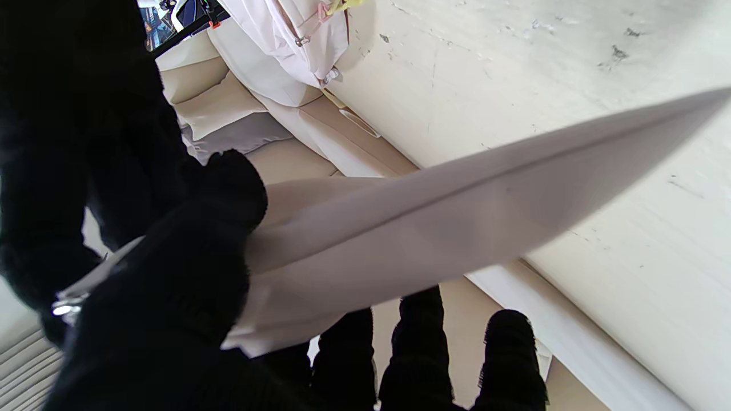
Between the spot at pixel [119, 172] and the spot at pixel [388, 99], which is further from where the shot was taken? It's the spot at pixel [388, 99].
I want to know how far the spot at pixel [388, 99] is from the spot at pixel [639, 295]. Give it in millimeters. It comes to 391 mm.
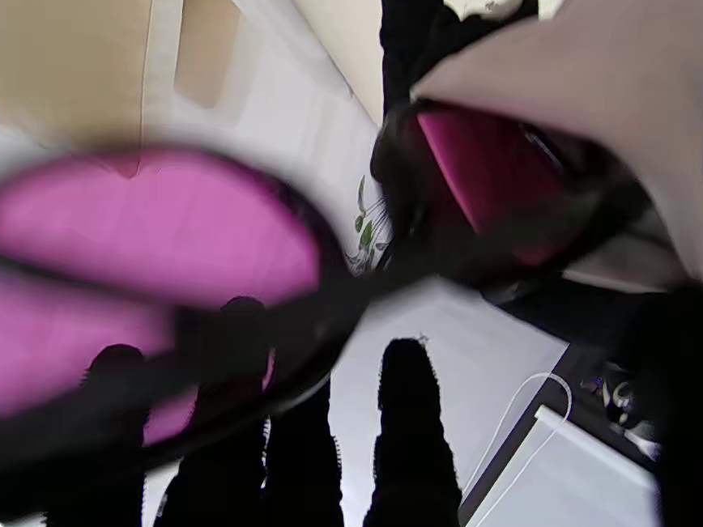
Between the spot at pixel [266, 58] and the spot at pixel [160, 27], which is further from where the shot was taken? It's the spot at pixel [266, 58].
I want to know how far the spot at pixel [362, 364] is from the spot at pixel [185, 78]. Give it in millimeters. It comes to 952 mm.
